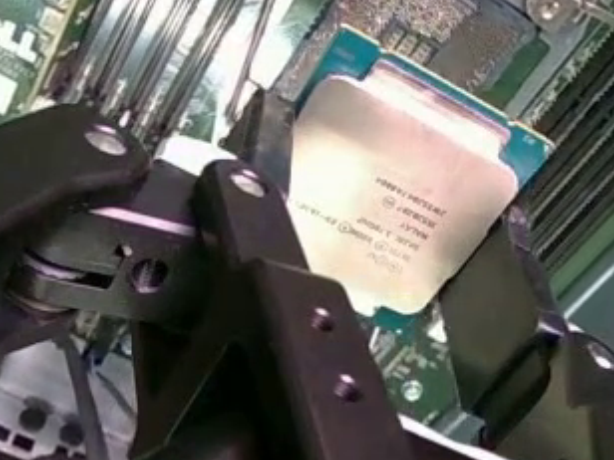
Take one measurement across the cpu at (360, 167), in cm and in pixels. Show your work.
Real span ≈ 4.2 cm
Edge pixels: (293, 128), (480, 238)
Apparent span = √((480 - 293)² + (238 - 128)²) = 217 px
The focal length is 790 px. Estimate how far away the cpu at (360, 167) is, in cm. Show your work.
Distance = focal length × real span / apparent span = 790 × 4.2 / 217 = 15.3 cm
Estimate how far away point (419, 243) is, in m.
0.15
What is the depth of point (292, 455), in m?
0.07
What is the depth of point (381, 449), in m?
0.07
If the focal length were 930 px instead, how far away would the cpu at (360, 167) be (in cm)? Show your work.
Distance = focal length × real span / apparent span = 930 × 4.2 / 217 = 18.0 cm
